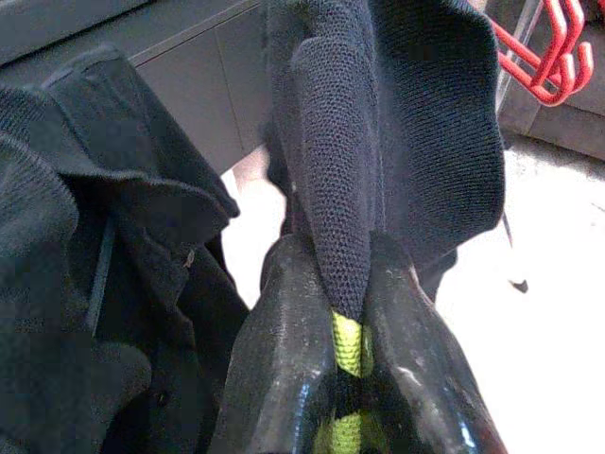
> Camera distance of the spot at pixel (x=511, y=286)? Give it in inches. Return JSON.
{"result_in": 35.5}
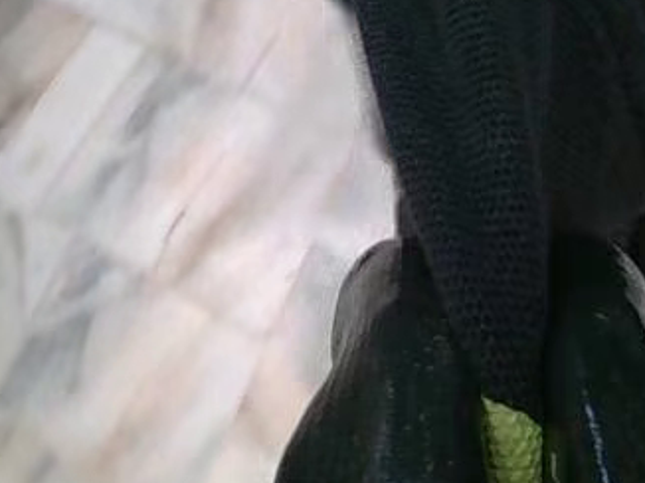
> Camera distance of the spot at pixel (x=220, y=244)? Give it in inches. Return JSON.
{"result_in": 40.7}
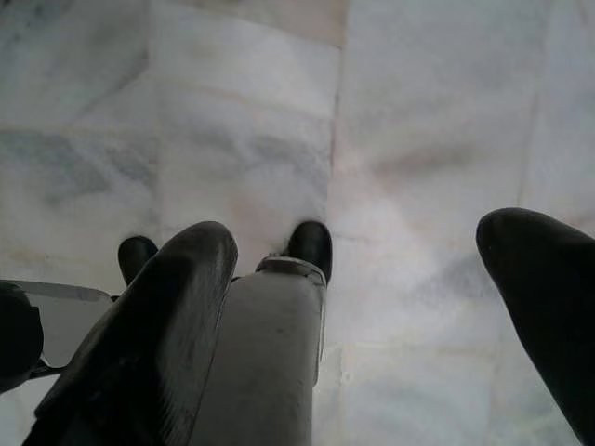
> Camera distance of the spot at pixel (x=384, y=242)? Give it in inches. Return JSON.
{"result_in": 24.2}
